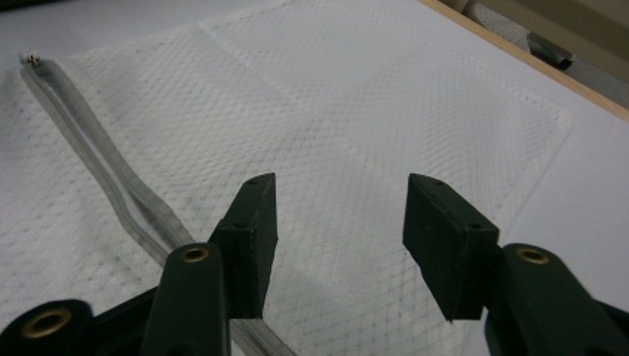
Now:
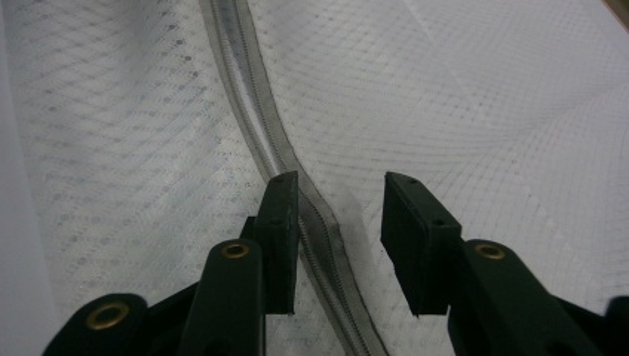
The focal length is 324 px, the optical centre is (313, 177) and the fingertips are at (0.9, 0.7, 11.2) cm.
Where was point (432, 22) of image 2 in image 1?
[248, 54]
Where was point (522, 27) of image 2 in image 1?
[331, 32]
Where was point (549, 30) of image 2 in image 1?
[357, 27]
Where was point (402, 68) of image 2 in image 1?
[223, 93]
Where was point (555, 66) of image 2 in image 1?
[364, 50]
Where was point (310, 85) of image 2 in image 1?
[147, 130]
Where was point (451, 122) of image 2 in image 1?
[273, 118]
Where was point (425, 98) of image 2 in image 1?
[247, 108]
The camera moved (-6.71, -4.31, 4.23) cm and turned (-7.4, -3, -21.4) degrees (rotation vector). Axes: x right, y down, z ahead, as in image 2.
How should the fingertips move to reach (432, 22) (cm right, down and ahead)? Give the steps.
Match in image 1: (248, 54)
Lens distortion: small
Corrected for the turn = (248, 54) rotated by (7.4, 3, 21.4) degrees = (322, -8)
Shift in x = 322 - 432 = -110 px
Pixels from centre = 322 - 313 = 9 px
Depth = (focal length × move right - pixels from centre × move ahead) / shift = (324 × (-6.71) - 9 × 4.23) / (-110) = (-2174.04 - 38.07) / (-110) = -2212.11 / (-110) = 20.1 cm
Right of the camera = (x - centre x) × depth / focal length = (432 - 313) × 20.1 / 324 = 7.4 cm
Down from the camera = (y - centre y) × depth / focal length = (22 - 177) × 20.1 / 324 = -9.6 cm
From the fingertips = (right, down, depth) - fingertips = (7.4, -9.6, 20.1) - (0.9, 0.7, 11.2) = (6.5, -10.3, 8.9) cm
Would closing now pinch that exact spot? no
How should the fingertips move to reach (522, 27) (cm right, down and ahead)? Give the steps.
Match in image 1: (331, 32)
Lens distortion: small
Corrected for the turn = (331, 32) rotated by (7.4, 3, 21.4) degrees = (413, -1)
Shift in x = 413 - 522 = -109 px
Pixels from centre = 413 - 313 = 100 px
Depth = (focal length × move right - pixels from centre × move ahead) / shift = (324 × (-6.71) - 100 × 4.23) / (-109) = (-2174.04 - 423) / (-109) = -2597.04 / (-109) = 23.8 cm
Right of the camera ≈ 15.6 cm
Down from the camera ≈ -11.2 cm
From the fingertips = (right, down, depth) - fingertips = (15.6, -11.2, 23.8) - (0.9, 0.7, 11.2) = (14.7, -11.9, 12.6) cm
Would closing now pinch that exact spot? no
